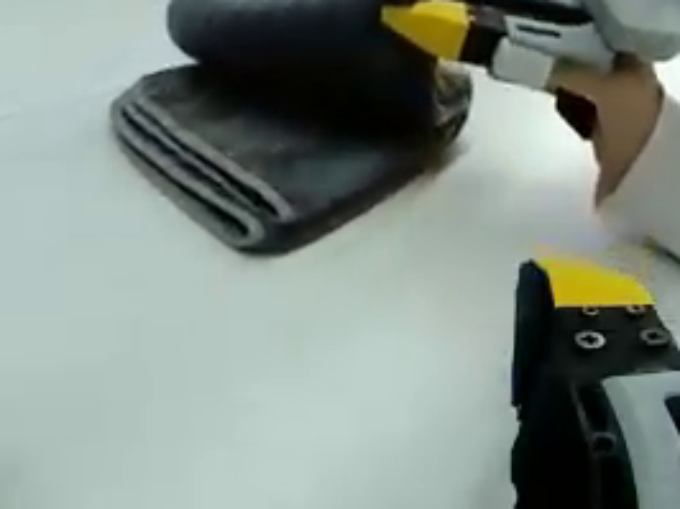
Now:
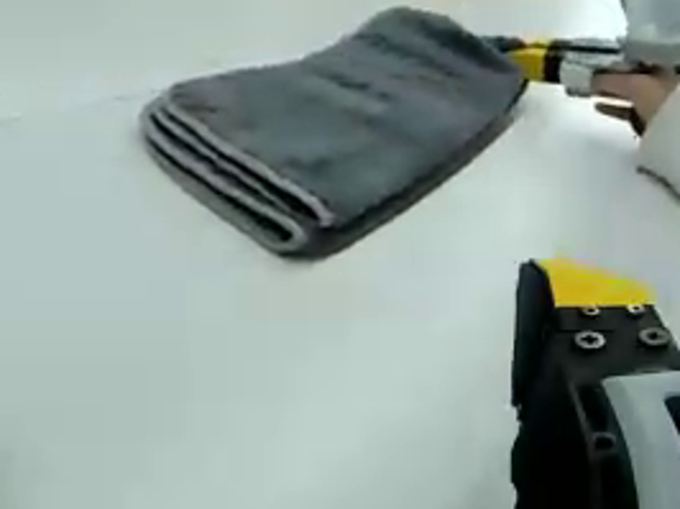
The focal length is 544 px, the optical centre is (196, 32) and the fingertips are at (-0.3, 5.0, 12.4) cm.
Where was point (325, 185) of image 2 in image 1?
[288, 179]
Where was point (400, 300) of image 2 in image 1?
[364, 299]
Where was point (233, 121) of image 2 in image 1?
[200, 113]
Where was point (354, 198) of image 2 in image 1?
[316, 192]
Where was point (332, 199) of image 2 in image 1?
[294, 194]
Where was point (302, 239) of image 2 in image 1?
[260, 234]
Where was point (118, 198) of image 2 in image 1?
[88, 194]
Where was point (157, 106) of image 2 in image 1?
[126, 99]
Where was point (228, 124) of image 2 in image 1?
[194, 116]
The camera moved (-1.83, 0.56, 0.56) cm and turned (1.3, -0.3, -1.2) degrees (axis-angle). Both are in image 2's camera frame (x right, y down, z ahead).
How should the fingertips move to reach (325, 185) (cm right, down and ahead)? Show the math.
Same point in image 1: (288, 179)
Lens distortion: too large to triangulate
Depth by eye: about 26.7 cm
Right of the camera: about 6.7 cm
Down from the camera: about 7.9 cm
Offset = (right, down, depth) - fingertips = (6.7, 7.9, 26.7) - (-0.3, 5.0, 12.4) = (7.0, 2.9, 14.3) cm
Would closing now pinch that exact spot? no
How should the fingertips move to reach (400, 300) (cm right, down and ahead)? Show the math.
Same point in image 1: (364, 299)
Lens distortion: too large to triangulate
Depth by eye: about 20.9 cm
Right of the camera: about 9.1 cm
Down from the camera: about 12.0 cm
Offset = (right, down, depth) - fingertips = (9.1, 12.0, 20.9) - (-0.3, 5.0, 12.4) = (9.4, 7.0, 8.5) cm
Would closing now pinch that exact spot? no
